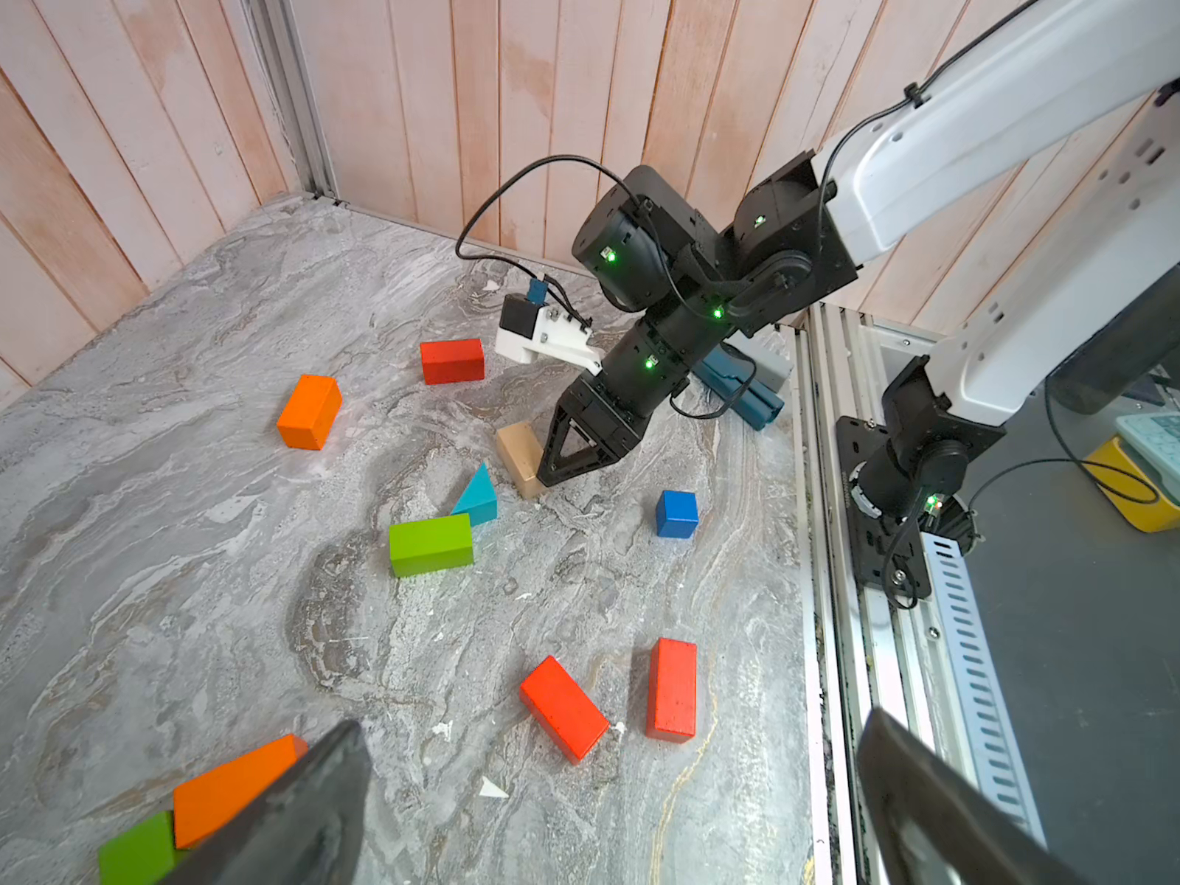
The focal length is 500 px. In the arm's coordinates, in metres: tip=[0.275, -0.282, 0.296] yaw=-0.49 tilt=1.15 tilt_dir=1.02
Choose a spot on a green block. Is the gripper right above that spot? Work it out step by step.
Green block: at (136, 850)
Where the gripper would land: (556, 833)
Offset right in the picture ≈ -0.219 m
Offset up in the picture ≈ -0.010 m
Picture right, in the arm's axes = (cos(yaw), sin(yaw)) = (cos(-0.49), sin(-0.49)) = (0.882, -0.471)
Picture up, in the arm's axes = (-sin(yaw), cos(yaw)) = (0.471, 0.882)
Move = offset right * picture right + offset up * picture up = -0.219 * (0.882, -0.471) + (-0.010) * (0.471, 0.882) = (-0.198, 0.094) m
Target = tip + move = (0.275, -0.282) + (-0.198, 0.094) = (0.077, -0.188) m
Length of the move = sqrt((-0.198)^2 + 0.094^2) = 0.219 m
Lined up (within 0.02 m)? 0.219 >= 0.02, so no
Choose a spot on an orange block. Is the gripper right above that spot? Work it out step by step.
Orange block: at (231, 790)
Where the gripper would land: (556, 833)
Offset right in the picture ≈ -0.183 m
Offset up in the picture ≈ 0.014 m
Picture right, in the arm's axes = (cos(yaw), sin(yaw)) = (cos(-0.49), sin(-0.49)) = (0.882, -0.471)
Picture up, in the arm's axes = (-sin(yaw), cos(yaw)) = (0.471, 0.882)
Move = offset right * picture right + offset up * picture up = -0.183 * (0.882, -0.471) + 0.014 * (0.471, 0.882) = (-0.155, 0.099) m
Target = tip + move = (0.275, -0.282) + (-0.155, 0.099) = (0.120, -0.183) m
Length of the move = sqrt((-0.155)^2 + 0.099^2) = 0.184 m
Lined up (within 0.02 m)? 0.184 >= 0.02, so no
